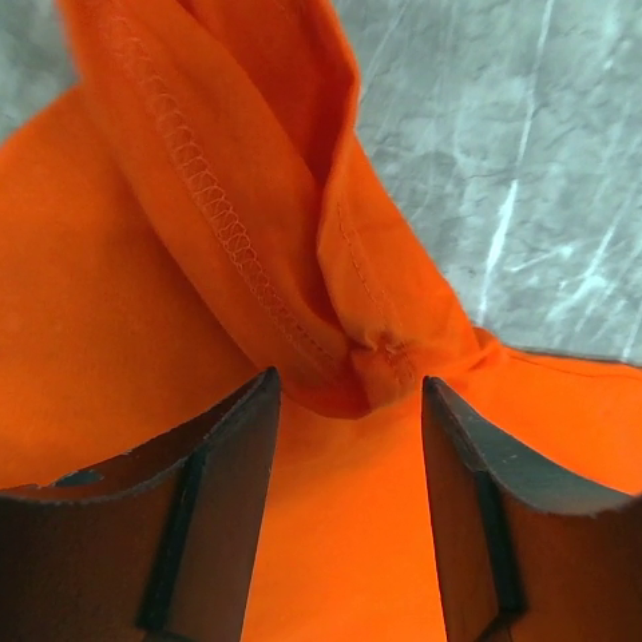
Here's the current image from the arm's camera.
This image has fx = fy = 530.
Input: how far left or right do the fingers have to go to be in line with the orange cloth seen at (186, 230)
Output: 38 mm left
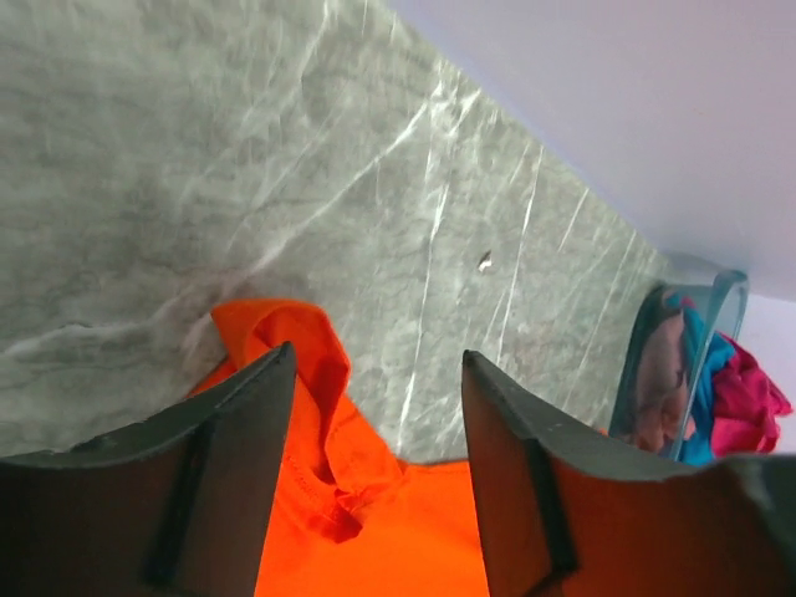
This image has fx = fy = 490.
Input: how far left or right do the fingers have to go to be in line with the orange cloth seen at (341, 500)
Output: 20 mm left
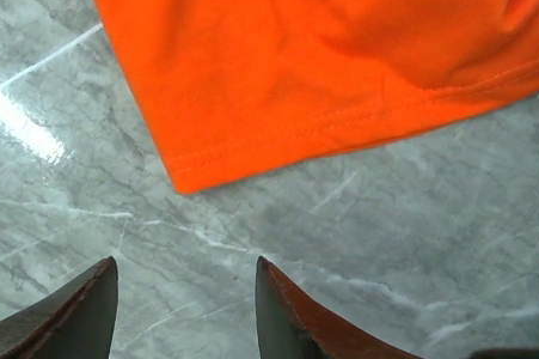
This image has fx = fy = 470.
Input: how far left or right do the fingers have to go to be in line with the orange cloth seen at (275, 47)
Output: 37 mm right
